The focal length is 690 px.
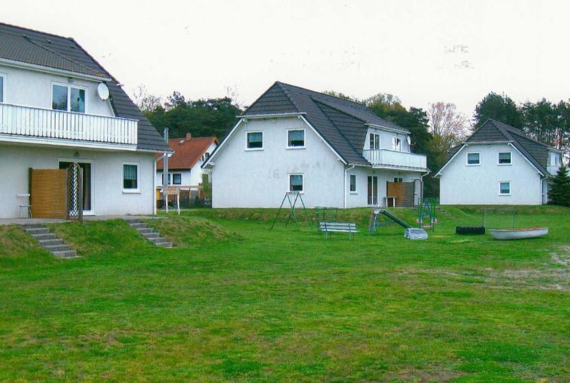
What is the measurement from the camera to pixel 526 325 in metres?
10.8

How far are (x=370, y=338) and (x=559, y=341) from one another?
265 centimetres

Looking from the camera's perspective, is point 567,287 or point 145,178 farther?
point 145,178

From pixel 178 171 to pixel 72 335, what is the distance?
57617 mm

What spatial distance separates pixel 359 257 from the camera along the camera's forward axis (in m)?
20.4

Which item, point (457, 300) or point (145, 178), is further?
point (145, 178)

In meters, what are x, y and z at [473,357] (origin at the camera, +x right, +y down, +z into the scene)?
(2.38, 2.10, 8.80)

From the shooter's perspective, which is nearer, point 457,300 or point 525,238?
point 457,300

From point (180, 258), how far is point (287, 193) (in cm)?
1767

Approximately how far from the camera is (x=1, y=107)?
2214cm

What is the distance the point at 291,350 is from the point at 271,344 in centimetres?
43

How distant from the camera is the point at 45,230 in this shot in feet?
67.4

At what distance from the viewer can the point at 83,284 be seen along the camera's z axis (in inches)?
579

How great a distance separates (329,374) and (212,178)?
37.2 m

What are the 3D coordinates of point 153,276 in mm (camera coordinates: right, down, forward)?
(-3115, 2003, 16219)

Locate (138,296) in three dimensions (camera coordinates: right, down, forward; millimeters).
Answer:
(-2815, 2029, 13211)

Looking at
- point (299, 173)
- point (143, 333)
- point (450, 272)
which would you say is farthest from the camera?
point (299, 173)

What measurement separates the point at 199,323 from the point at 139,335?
1.17m

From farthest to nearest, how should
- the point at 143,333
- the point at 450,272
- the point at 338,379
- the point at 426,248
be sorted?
the point at 426,248, the point at 450,272, the point at 143,333, the point at 338,379

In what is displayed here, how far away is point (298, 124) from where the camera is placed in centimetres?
4181

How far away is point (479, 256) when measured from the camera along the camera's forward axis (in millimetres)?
20861

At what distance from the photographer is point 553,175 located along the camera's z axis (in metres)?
57.1

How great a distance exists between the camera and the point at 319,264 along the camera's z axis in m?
18.6
